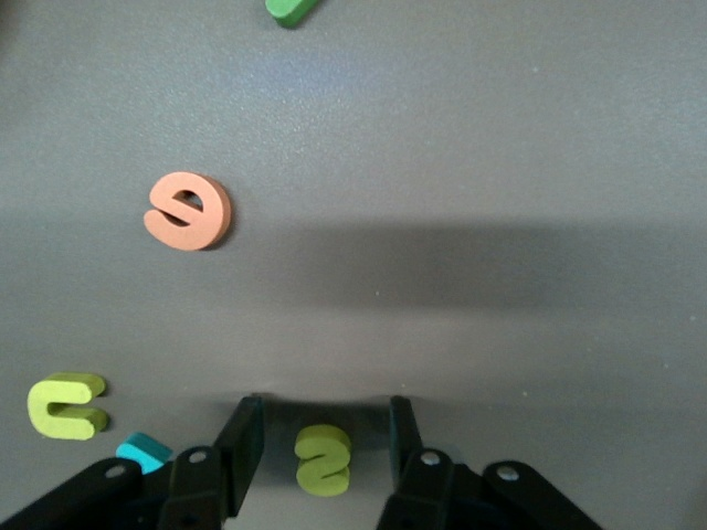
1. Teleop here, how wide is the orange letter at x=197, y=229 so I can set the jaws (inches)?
1 inch
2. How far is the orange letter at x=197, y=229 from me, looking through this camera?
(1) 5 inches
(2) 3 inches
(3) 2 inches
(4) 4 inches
1
